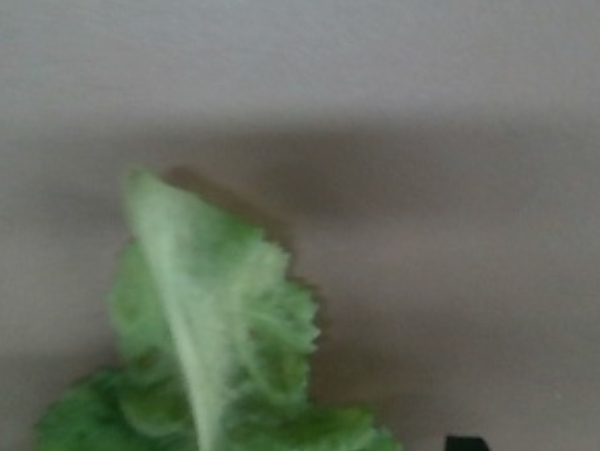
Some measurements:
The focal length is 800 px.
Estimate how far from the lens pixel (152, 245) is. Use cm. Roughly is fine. Pixel (152, 245) sits 21 cm from the camera.
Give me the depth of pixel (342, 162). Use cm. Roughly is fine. Pixel (342, 162) lies at roughly 23 cm from the camera.
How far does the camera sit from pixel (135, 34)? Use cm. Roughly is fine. The camera's distance to pixel (135, 34) comes out to 22 cm.
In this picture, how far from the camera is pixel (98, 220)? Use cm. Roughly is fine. In camera coordinates, pixel (98, 220) has a depth of 23 cm.
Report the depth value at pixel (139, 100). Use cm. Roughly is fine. From where the picture was taken, pixel (139, 100) is about 23 cm away.
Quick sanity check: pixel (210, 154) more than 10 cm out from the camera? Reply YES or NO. YES
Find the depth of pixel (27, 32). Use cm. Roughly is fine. Pixel (27, 32) lies at roughly 22 cm from the camera.
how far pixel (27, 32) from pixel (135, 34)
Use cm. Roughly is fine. Measured point to point, pixel (27, 32) and pixel (135, 34) are 3 cm apart.
